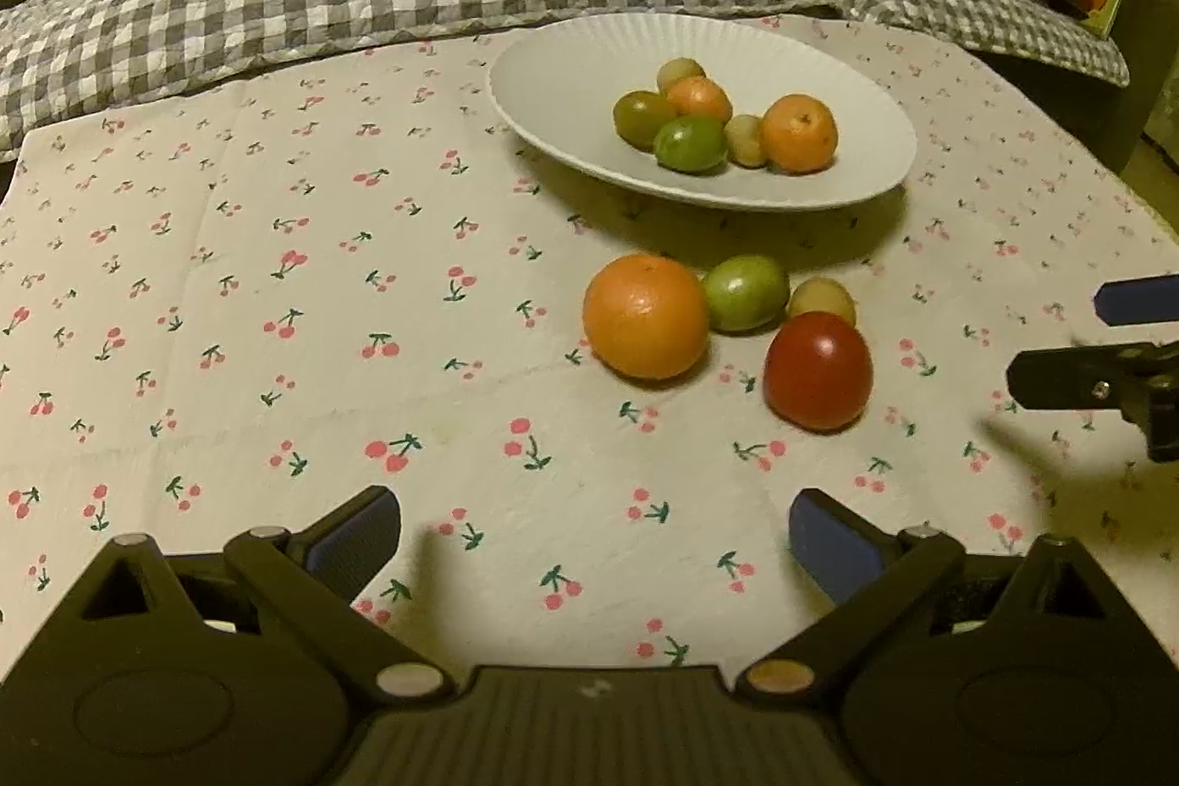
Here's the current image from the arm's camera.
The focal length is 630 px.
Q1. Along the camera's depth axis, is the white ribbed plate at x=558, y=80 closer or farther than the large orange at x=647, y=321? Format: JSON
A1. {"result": "farther"}

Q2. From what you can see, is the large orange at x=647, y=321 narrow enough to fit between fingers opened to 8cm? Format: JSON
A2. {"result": true}

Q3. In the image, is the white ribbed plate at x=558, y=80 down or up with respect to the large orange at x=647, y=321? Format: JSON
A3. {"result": "up"}

